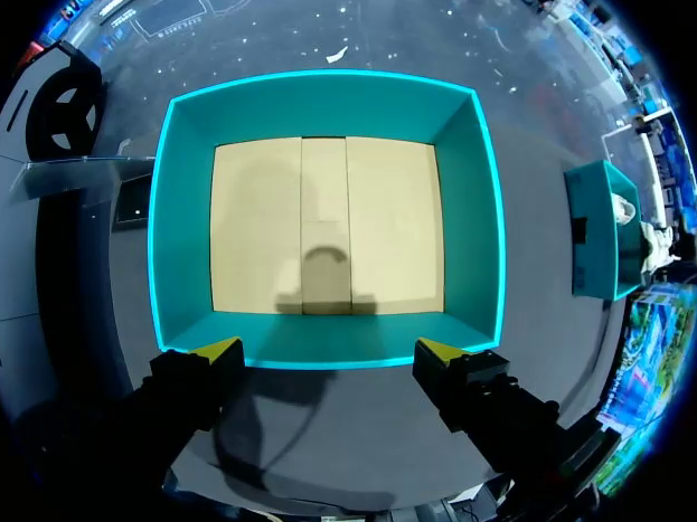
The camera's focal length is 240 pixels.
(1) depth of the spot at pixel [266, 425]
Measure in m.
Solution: 0.33 m
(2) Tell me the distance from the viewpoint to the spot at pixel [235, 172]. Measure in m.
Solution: 0.31 m
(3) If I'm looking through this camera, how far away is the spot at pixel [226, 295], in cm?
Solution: 32 cm
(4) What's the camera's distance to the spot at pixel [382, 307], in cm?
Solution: 34 cm
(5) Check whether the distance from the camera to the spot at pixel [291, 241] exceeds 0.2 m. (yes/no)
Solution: yes
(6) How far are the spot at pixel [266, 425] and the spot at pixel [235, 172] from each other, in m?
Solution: 0.43 m
